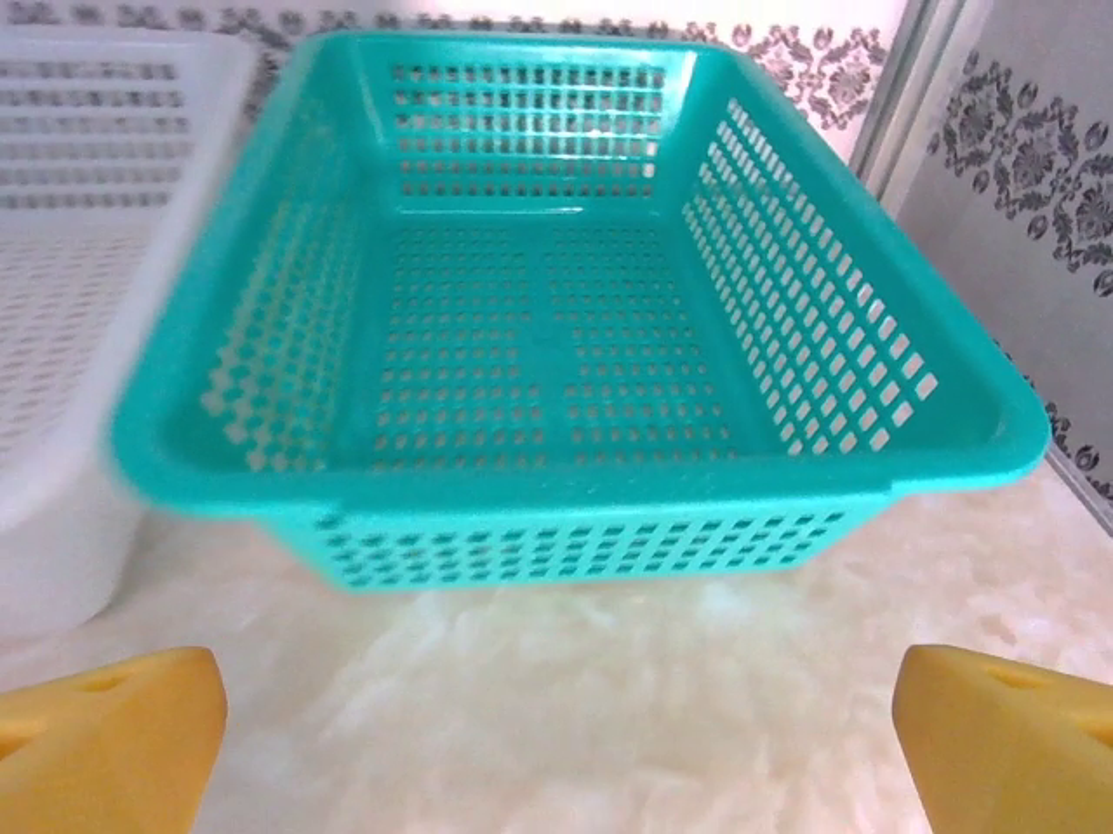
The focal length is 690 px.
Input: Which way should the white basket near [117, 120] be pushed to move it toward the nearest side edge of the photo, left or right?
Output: left
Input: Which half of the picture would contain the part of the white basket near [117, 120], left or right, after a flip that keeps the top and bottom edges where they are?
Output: right
